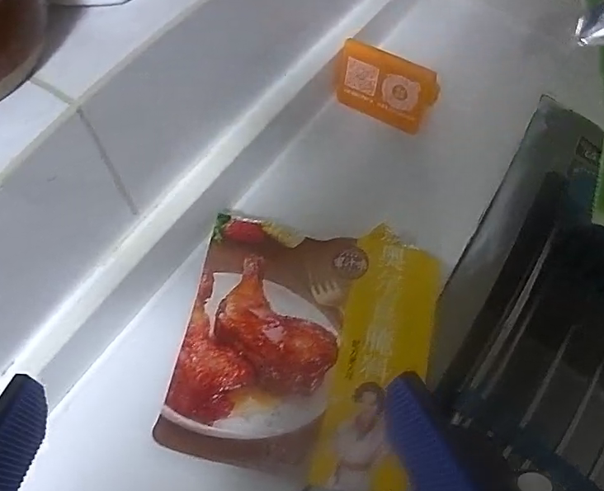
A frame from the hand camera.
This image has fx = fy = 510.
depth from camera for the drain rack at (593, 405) 30.8 cm.
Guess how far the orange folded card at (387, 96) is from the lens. 30.9 cm.
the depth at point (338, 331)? 24.9 cm.
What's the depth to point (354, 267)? 26.3 cm.
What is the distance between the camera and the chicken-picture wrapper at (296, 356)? 24.3 cm.
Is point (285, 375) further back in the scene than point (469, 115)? No.
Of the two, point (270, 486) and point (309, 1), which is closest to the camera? Point (270, 486).
